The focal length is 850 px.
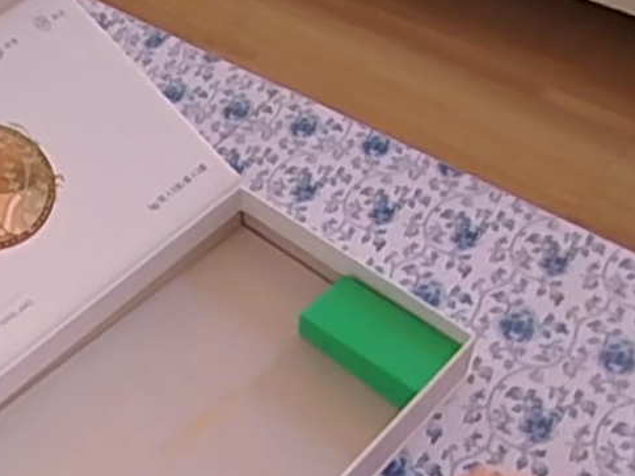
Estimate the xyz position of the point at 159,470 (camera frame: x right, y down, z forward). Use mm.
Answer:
(-94, 137, 488)

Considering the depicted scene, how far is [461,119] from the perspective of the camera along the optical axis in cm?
167.1

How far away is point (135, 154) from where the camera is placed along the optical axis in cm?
57.4

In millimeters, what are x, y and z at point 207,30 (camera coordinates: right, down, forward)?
(-243, -450, 1842)

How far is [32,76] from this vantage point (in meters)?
0.569

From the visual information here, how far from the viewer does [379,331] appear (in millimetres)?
534

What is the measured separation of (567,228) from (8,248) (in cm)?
38.6

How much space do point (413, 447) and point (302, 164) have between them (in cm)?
25.1

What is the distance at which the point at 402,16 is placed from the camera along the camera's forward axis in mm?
1832

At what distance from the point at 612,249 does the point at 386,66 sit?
4.011ft

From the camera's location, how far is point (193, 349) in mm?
542

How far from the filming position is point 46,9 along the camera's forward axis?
0.586 meters

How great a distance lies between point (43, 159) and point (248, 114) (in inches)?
8.36

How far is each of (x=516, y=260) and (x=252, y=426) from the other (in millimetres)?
227

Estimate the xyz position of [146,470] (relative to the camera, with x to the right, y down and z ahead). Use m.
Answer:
(-0.101, 0.137, 0.487)

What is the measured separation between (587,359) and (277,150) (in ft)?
0.913

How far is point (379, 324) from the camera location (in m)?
0.537

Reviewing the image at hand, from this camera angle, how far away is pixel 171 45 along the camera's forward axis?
0.770 meters
